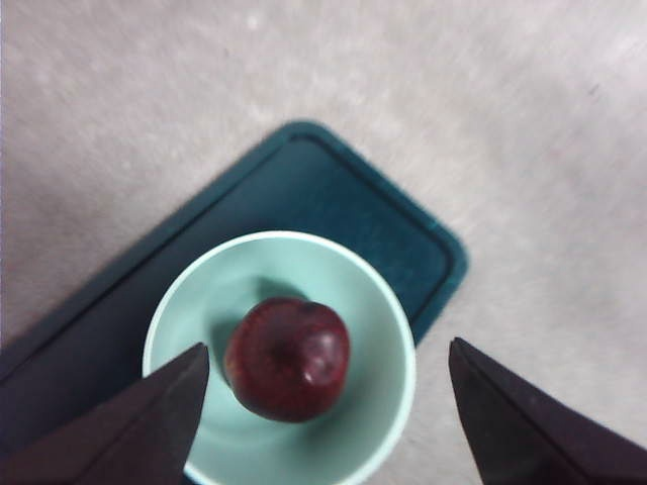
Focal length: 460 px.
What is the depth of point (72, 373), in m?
0.239
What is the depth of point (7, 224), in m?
0.264
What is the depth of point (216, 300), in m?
0.253
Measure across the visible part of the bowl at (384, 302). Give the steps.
Physical span: about 12.5 cm
Edge pixels: (143, 358), (414, 358)
Span in pixels = 414 - 143 = 271 px
